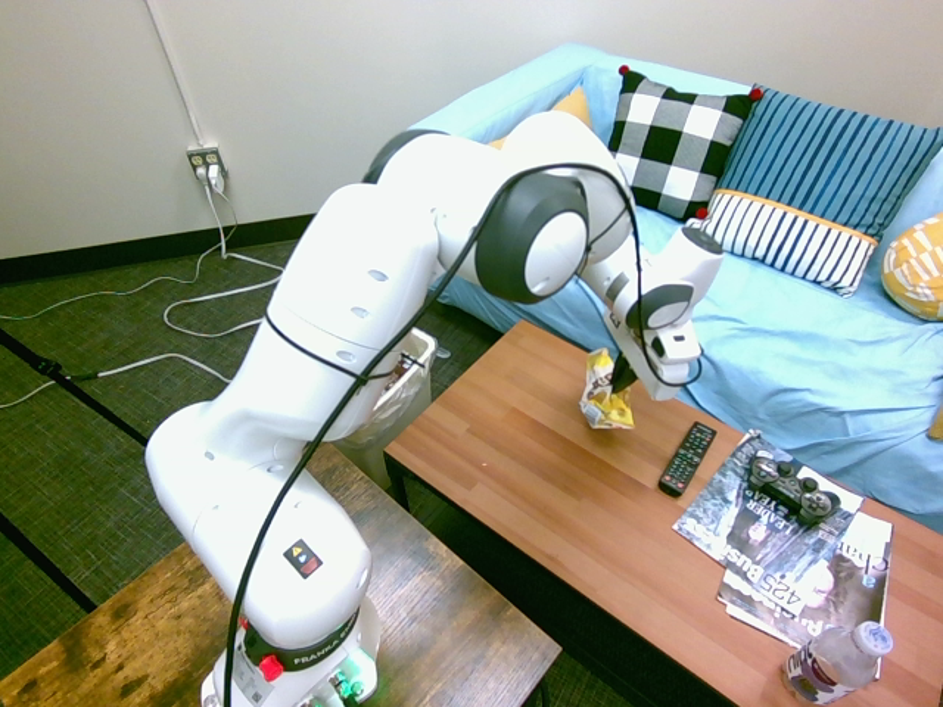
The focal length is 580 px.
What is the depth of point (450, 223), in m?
0.448
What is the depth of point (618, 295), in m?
0.784
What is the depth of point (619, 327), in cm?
98.6
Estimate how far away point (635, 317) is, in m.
0.776
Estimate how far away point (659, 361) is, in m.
0.876
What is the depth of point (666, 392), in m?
0.896
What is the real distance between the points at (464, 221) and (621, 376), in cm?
64.2
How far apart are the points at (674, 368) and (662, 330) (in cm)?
6.1
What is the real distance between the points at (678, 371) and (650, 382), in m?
0.053
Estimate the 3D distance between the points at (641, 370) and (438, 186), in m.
0.588
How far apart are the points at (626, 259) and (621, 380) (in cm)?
28.6
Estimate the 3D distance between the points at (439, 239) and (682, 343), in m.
0.534
